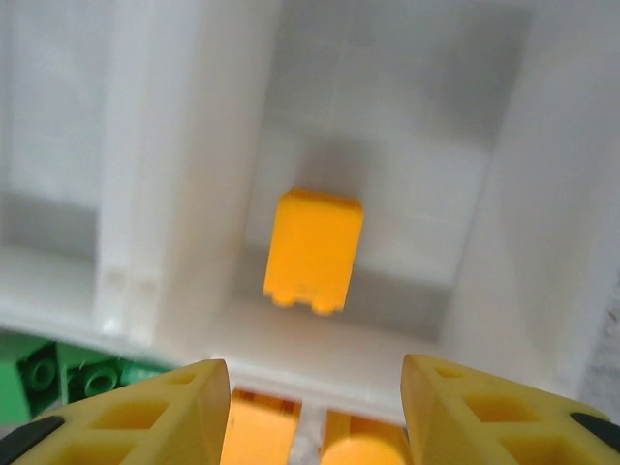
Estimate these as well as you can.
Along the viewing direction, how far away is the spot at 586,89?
about 10.1 cm
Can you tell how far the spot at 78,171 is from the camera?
about 17.8 cm
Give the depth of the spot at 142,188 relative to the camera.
about 9.5 cm
